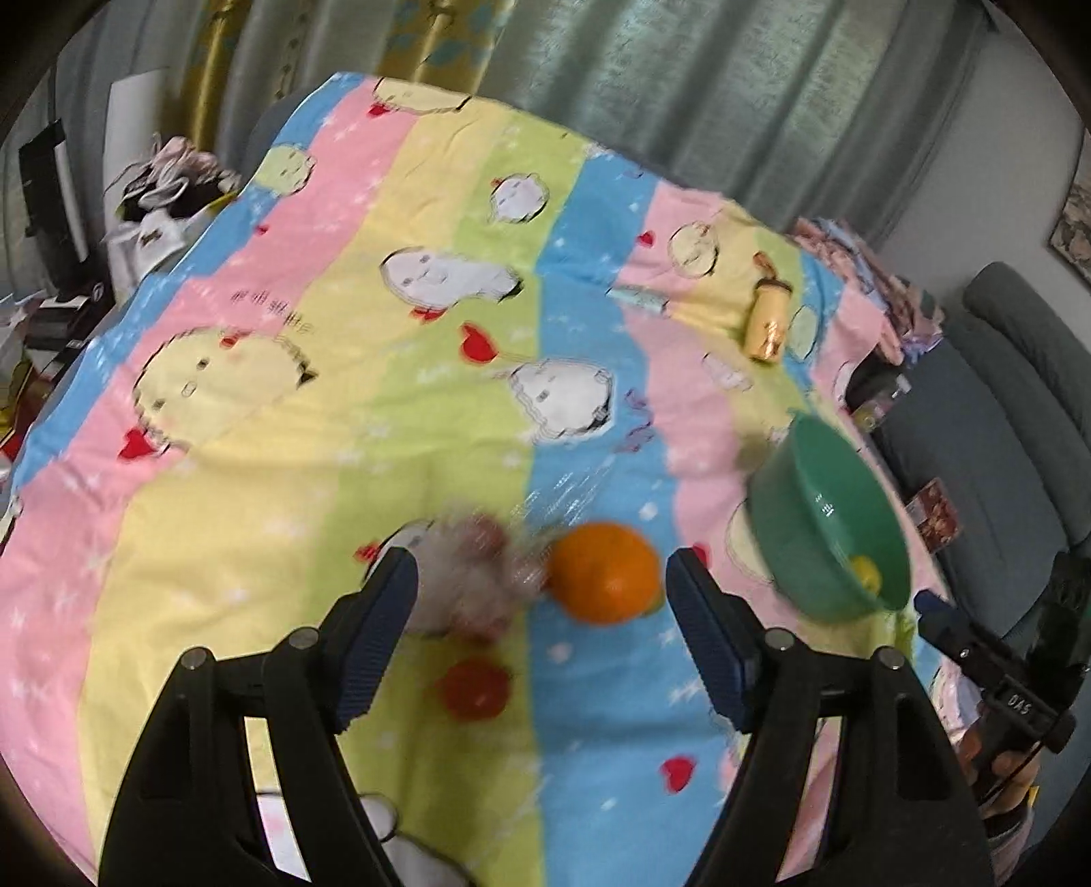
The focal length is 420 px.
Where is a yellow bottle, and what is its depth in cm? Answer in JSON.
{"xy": [766, 320], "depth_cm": 59.0}
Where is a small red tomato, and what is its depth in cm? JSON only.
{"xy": [475, 690], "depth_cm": 16.9}
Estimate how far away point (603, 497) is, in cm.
30.6
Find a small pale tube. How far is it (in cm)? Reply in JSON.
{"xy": [637, 300], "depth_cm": 61.5}
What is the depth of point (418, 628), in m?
0.20
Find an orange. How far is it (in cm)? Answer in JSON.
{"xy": [604, 572], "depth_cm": 21.1}
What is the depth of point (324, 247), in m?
0.40
